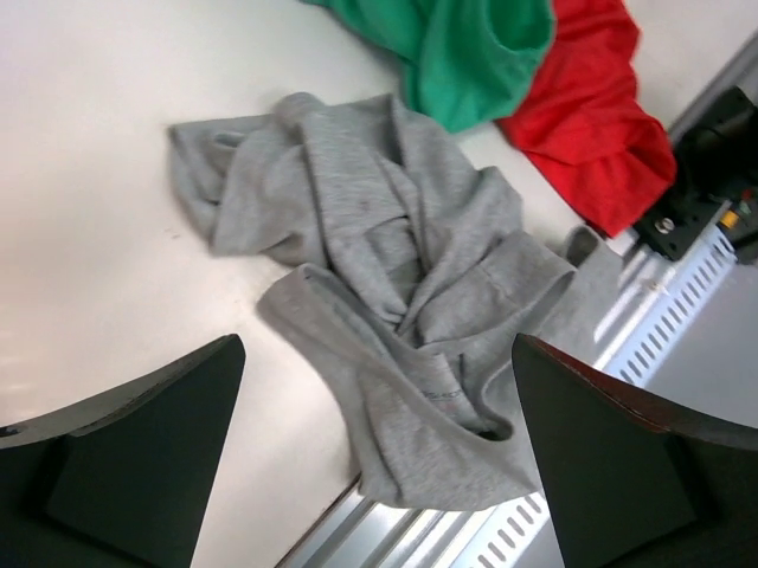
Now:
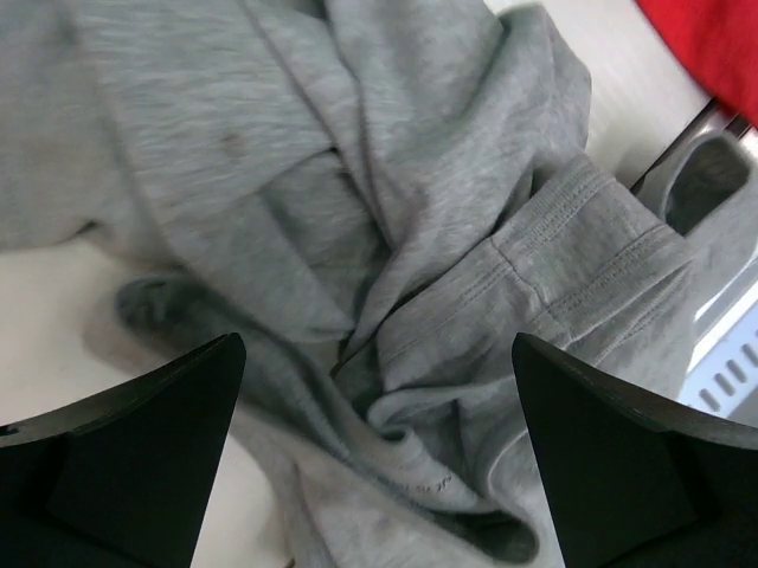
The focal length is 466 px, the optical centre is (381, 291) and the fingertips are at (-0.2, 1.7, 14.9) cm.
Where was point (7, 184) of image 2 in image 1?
[250, 219]
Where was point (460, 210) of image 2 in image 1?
[464, 250]
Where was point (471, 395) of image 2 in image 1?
[470, 346]
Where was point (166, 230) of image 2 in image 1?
[330, 239]
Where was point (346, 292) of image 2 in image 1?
[402, 293]
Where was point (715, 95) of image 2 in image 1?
[584, 216]
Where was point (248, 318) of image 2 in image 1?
[357, 293]
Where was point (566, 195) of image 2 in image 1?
[515, 245]
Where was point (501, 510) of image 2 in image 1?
[490, 413]
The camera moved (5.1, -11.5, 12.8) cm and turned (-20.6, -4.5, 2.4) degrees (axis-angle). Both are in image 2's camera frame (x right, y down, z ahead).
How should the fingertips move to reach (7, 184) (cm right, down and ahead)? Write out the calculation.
Same point in image 1: (250, 219)
Lens distortion: small
Without the rotation = (250, 219) rotated by (20.6, 4.5, -2.4) degrees = (268, 38)
Parallax in x = 268 − 7 = 261 px
Pixels from centre = 268 − 381 = -113 px
Depth = (focal length × move right − pixels from centre × move ahead) ÷ parallax = (466 × 5.1 − (-113) × 12.8) ÷ 261 = (2376.6 − (-1446.4)) ÷ 261 = 3823 ÷ 261 = 14.6 cm
Right of the camera ≈ -11.9 cm
Down from the camera ≈ -3.4 cm
Offset = (right, down, depth) − fingertips = (-11.9, -3.4, 14.6) − (-0.2, 1.7, 14.9) = (-11.7, -5.1, -0.3) cm
If I closed now, would that point be between the fingertips? no
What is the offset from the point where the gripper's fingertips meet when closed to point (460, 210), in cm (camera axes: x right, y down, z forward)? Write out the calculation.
Same point in image 1: (464, 250)
Lens distortion: small
Without the rotation = (464, 250) rotated by (20.6, 4.5, -2.4) degrees = (508, 60)
Parallax in y = 60 − 210 = -150 px
Pixels from centre = 60 − 291 = -231 px
Depth = (focal length × move down − pixels from centre × move ahead) ÷ parallax = (466 × (-11.5) − (-231) × 12.8) ÷ (-150) = (-5359 − (-2956.8)) ÷ (-150) = -2402.2 ÷ (-150) = 16.0 cm
Right of the camera = (x − centre x) × depth ÷ focal length = (460 − 381) × 16.0 ÷ 466 = 2.7 cm
Down from the camera = (y − centre y) × depth ÷ focal length = (210 − 291) × 16.0 ÷ 466 = -2.8 cm
Offset = (right, down, depth) − fingertips = (2.7, -2.8, 16.0) − (-0.2, 1.7, 14.9) = (2.9, -4.5, 1.1) cm
If I closed now, would that point be between the fingertips? no
